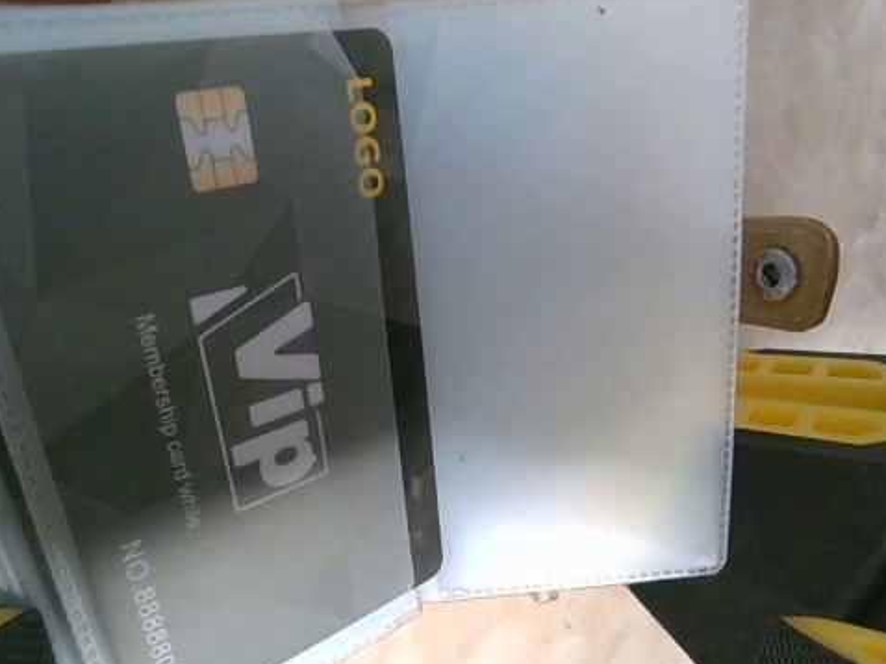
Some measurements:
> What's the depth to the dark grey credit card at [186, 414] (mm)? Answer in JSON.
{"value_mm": 88}
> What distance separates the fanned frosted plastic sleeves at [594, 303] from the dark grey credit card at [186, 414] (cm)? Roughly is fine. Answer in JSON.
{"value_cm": 6}
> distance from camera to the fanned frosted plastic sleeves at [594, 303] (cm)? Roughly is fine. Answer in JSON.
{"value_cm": 11}
